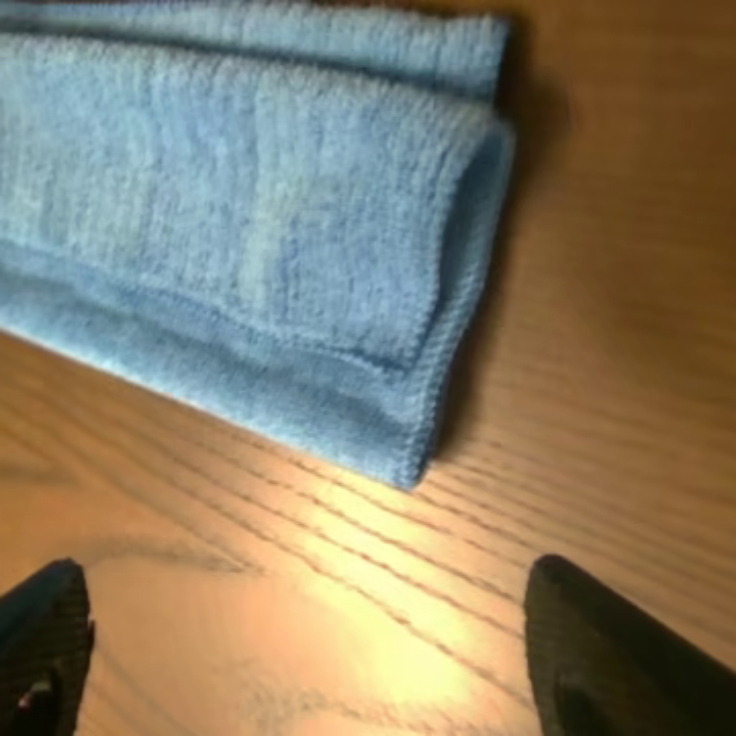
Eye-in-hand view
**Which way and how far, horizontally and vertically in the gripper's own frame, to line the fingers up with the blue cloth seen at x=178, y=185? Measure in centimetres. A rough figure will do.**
4 to the left, then 4 up

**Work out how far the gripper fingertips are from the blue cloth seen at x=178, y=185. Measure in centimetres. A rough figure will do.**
14

